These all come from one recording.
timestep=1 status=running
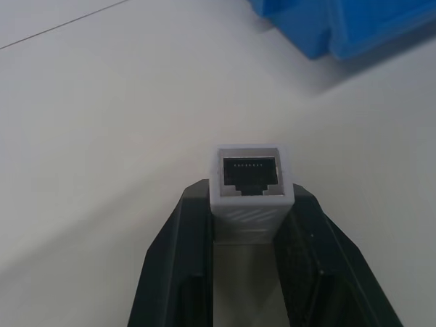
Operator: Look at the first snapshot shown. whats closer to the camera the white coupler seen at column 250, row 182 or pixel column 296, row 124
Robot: the white coupler seen at column 250, row 182
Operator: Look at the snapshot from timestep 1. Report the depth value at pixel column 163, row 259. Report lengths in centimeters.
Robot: ~6.2 cm
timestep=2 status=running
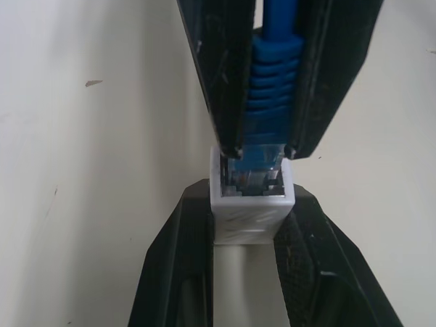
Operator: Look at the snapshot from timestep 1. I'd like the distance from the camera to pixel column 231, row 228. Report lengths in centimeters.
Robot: ~8.2 cm
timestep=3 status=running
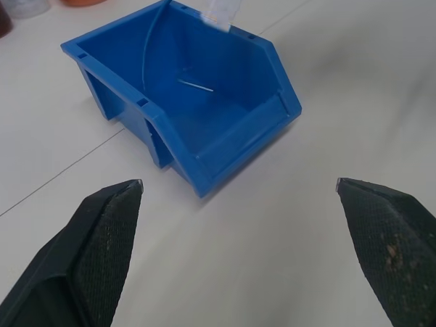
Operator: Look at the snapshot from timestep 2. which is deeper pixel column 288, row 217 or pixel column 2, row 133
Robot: pixel column 2, row 133
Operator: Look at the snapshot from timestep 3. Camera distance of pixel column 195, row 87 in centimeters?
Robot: ~32.7 cm
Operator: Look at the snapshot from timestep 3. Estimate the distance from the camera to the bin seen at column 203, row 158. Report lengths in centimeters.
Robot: ~21.2 cm
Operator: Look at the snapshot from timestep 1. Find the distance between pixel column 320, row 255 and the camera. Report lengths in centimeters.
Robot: ~6.2 cm
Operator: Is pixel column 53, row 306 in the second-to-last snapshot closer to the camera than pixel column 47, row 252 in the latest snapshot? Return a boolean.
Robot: false
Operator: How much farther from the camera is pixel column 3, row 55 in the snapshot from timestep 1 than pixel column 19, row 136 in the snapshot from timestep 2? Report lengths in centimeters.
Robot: 4.9 cm
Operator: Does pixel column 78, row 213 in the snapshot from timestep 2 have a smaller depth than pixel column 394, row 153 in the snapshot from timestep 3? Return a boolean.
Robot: true
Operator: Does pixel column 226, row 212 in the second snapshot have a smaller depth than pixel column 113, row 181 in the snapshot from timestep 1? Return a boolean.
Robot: true
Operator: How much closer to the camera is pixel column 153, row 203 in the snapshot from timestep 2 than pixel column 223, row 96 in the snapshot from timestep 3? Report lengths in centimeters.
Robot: 21.2 cm
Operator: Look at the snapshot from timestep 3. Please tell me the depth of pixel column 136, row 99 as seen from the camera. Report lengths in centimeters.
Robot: ~20.7 cm
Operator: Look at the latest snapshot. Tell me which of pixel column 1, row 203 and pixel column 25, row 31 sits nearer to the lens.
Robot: pixel column 1, row 203
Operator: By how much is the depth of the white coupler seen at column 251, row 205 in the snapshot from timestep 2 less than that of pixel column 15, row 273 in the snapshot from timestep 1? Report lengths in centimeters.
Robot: 2.8 cm
